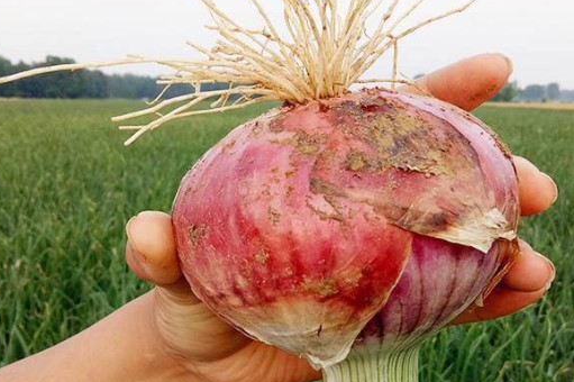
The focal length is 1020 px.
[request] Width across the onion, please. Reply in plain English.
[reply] Close to 0.105 m.
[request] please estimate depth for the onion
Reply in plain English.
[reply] It's about 0.303 m away.
